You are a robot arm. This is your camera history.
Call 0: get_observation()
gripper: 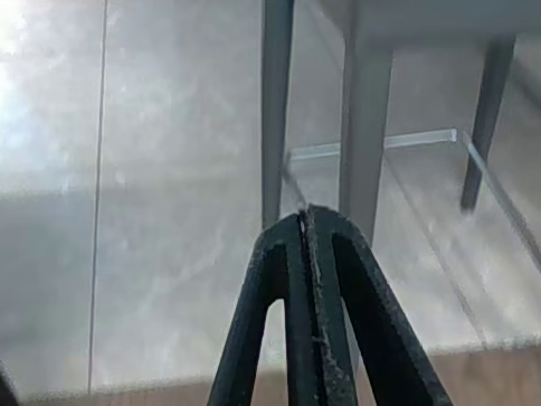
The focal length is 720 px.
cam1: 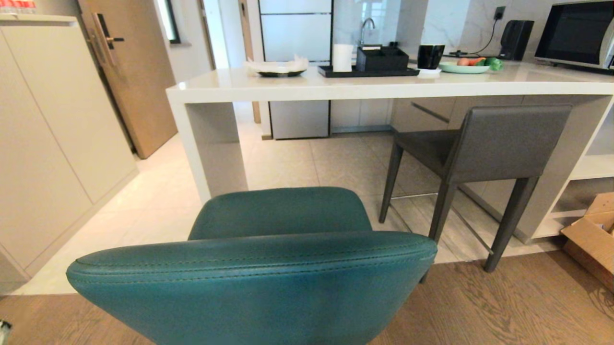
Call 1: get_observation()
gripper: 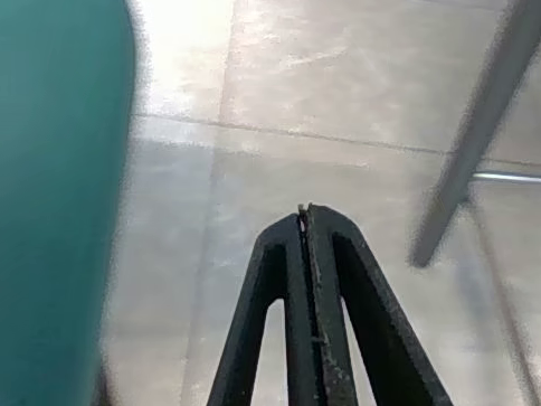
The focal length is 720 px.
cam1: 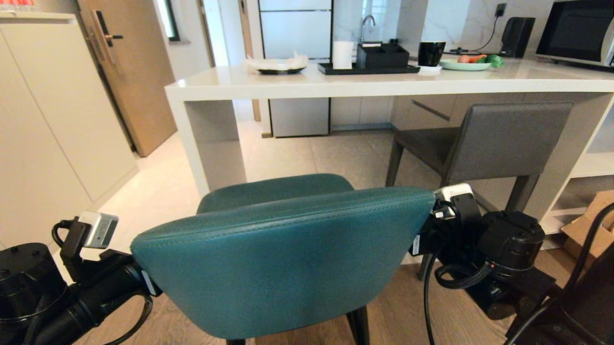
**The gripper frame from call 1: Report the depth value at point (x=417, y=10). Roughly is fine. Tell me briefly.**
The camera depth at point (x=417, y=10) is 1.8 metres.

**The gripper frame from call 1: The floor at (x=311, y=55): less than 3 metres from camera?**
yes

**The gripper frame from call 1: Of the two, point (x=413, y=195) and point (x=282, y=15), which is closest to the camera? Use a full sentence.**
Between point (x=413, y=195) and point (x=282, y=15), the one that comes first in depth is point (x=413, y=195).

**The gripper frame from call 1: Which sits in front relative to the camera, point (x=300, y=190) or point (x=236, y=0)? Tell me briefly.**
Depth-wise, of point (x=300, y=190) and point (x=236, y=0), the nearer is point (x=300, y=190).

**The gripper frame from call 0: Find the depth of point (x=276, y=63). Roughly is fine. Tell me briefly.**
Measured from the camera, point (x=276, y=63) is 1.2 metres away.

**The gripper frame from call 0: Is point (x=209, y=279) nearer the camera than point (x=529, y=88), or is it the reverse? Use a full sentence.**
For point (x=209, y=279) versus point (x=529, y=88), closer to the camera is point (x=209, y=279).

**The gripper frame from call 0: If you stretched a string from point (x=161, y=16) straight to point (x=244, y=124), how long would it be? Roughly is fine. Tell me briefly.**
The distance separating point (x=161, y=16) and point (x=244, y=124) is roughly 0.7 metres.

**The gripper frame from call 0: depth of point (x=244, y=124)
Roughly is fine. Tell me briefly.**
In camera coordinates, point (x=244, y=124) has a depth of 1.8 metres.

